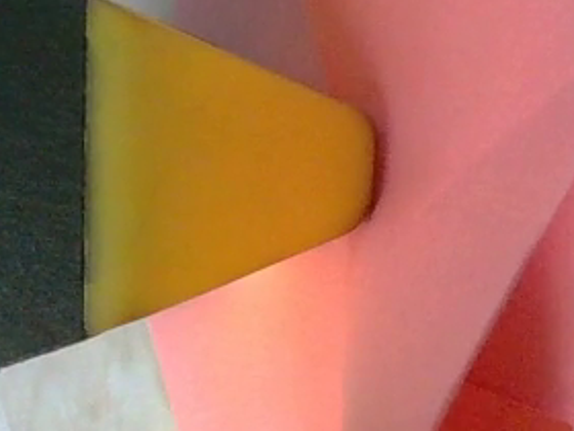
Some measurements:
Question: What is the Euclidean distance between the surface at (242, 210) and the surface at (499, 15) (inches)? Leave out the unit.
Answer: 1.4

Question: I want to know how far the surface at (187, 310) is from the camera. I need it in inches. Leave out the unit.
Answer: 5.7

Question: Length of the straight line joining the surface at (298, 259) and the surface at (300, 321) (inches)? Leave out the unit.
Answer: 0.4

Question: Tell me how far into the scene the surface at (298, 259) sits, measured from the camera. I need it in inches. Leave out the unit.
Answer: 4.7

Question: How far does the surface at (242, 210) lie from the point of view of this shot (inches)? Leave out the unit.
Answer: 3.7

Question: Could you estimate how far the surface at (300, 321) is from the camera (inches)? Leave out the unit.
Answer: 4.6

